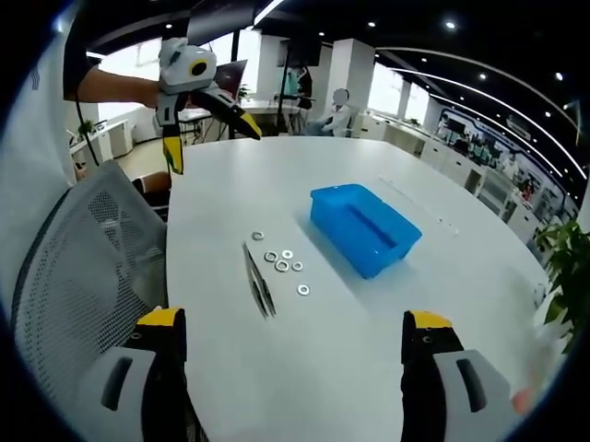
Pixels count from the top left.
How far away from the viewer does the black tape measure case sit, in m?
No black tape measure case visible
Depth reading at the tweezers, in m?
0.236 meters
What is the depth value of pixel <373, 76>, in m?
3.696 meters
